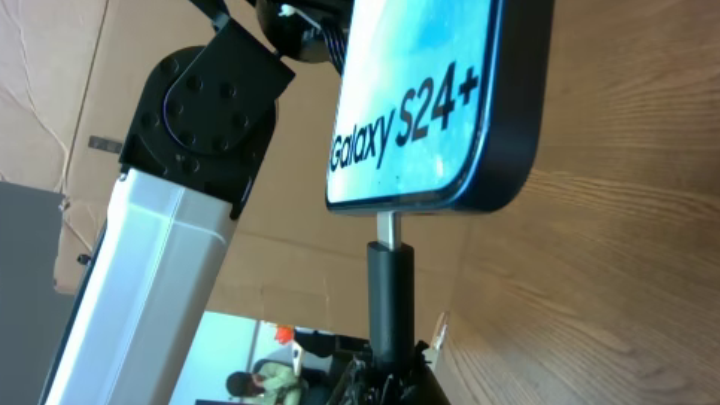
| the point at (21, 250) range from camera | 3287 millimetres |
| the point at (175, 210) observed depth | 239 millimetres |
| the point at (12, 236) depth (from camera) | 3270 millimetres |
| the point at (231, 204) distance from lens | 244 millimetres |
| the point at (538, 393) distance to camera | 585 millimetres |
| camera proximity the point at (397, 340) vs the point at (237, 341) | the point at (397, 340) |
